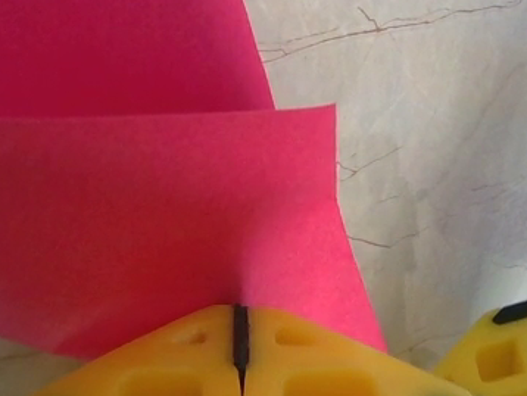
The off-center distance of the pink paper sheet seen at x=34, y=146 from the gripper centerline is 0.026 meters to the left.
